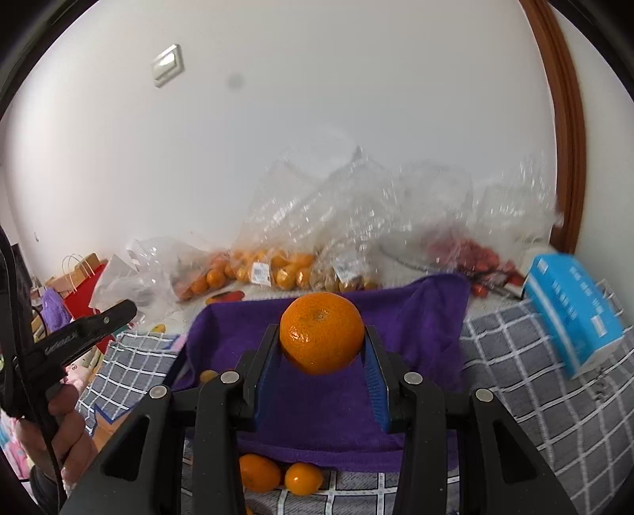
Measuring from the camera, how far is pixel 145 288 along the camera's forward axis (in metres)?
0.370

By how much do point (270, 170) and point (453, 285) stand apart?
1.002 ft

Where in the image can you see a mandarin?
[321, 334]

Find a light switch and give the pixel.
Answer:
[169,65]

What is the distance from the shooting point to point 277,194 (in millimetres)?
382

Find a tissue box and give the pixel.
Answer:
[573, 313]

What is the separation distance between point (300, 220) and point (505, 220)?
35.0cm

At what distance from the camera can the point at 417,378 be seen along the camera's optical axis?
7.5cm

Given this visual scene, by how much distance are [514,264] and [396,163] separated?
26.4cm

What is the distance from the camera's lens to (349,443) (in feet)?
0.593

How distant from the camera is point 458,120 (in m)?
0.319

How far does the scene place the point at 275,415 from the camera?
22.2 centimetres

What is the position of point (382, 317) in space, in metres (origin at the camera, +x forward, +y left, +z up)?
(0.300, -0.077, -0.061)

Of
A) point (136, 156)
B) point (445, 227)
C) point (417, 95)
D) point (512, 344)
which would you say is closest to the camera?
point (512, 344)

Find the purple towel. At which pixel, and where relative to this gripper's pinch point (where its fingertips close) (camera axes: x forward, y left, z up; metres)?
[415, 316], offset (0.137, -0.108, -0.017)

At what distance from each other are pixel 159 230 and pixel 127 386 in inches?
16.44

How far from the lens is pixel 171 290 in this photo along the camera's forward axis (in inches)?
16.68

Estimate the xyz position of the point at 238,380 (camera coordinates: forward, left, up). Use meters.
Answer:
(0.074, 0.028, -0.038)

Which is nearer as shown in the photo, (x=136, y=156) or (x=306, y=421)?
(x=306, y=421)

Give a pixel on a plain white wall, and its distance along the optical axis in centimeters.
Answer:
[317,118], 36.4 centimeters

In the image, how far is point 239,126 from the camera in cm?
38.5

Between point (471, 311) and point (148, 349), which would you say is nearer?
point (471, 311)
